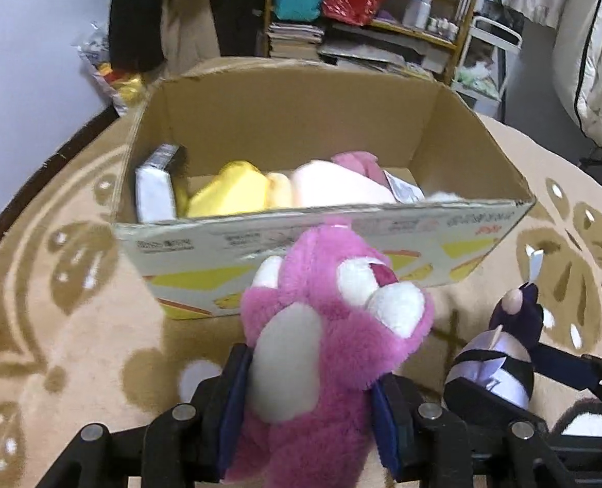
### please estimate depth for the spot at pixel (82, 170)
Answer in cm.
31.2 cm

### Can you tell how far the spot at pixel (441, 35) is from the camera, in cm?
89.2 cm

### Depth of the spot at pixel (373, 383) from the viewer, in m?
0.091 m

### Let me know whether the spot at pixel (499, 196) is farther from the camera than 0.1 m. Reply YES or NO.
YES

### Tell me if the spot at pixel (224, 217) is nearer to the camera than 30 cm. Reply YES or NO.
YES

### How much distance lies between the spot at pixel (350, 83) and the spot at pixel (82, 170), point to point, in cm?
31.5 cm

